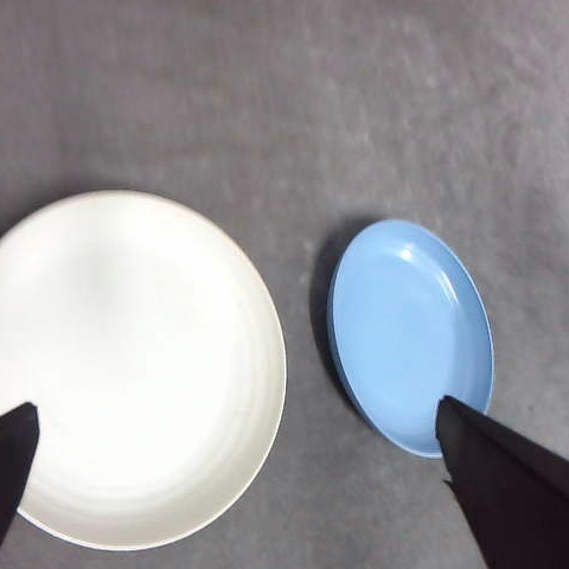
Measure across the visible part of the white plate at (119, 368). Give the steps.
Actual size ≈ 20.1 cm
Edges: (20, 223), (223, 512)
Apparent size = sqrt((223 - 20)^2 + (512 - 223)^2) = 353 px
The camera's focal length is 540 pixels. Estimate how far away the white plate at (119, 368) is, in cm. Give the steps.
Distance from the camera = focal length * actual size / apparent size = 540 * 20.1 / 353 = 30.7 cm
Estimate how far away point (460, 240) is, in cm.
57.0
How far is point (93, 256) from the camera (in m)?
0.33
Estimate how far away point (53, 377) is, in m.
0.31
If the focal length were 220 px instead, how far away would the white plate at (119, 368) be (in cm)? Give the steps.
Distance from the camera = focal length * actual size / apparent size = 220 * 20.1 / 353 = 12.5 cm
